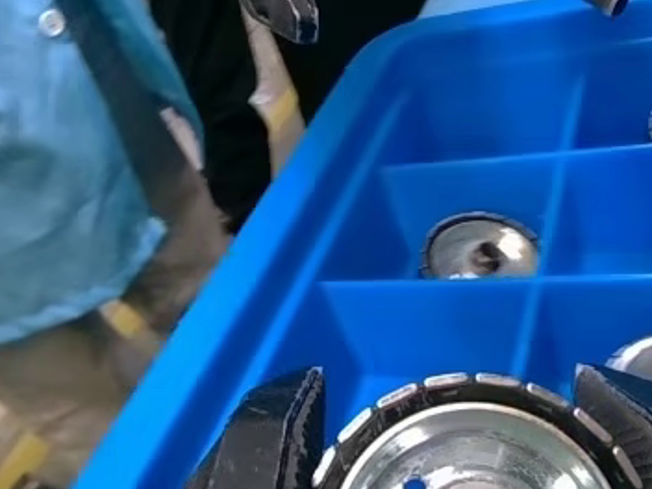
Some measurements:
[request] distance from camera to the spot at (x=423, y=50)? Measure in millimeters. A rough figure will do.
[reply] 233
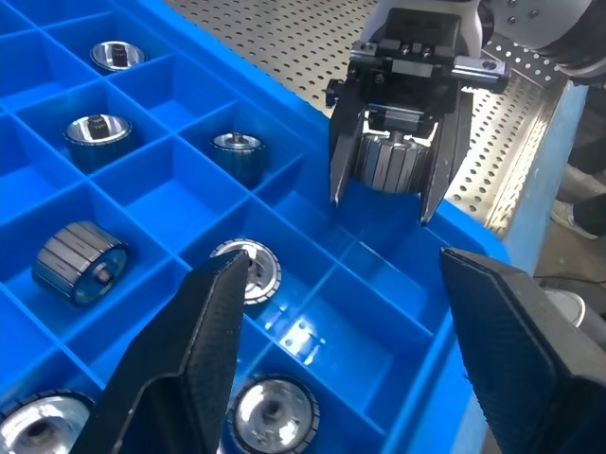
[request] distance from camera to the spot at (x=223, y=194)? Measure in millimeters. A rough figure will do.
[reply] 202
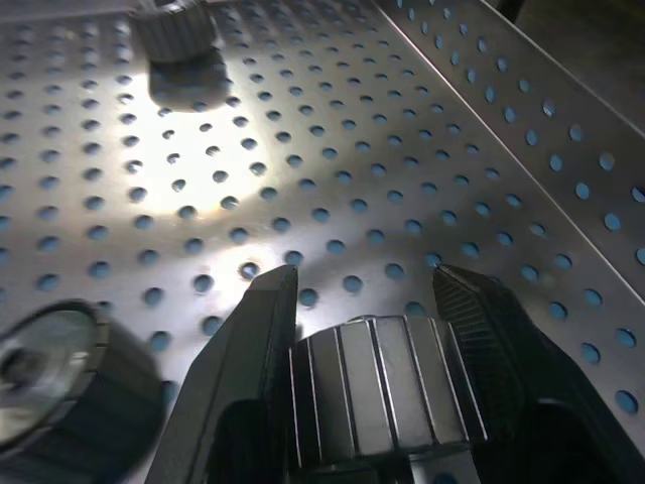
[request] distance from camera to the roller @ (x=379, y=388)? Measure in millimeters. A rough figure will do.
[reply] 74
